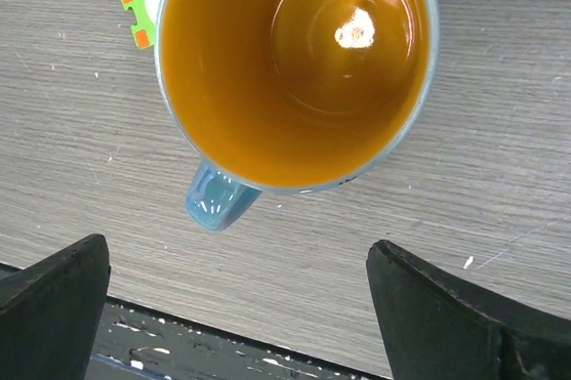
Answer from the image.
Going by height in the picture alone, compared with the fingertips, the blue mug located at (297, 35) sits higher.
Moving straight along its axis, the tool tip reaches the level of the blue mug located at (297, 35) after 5.0 inches.
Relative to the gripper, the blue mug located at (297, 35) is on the right.
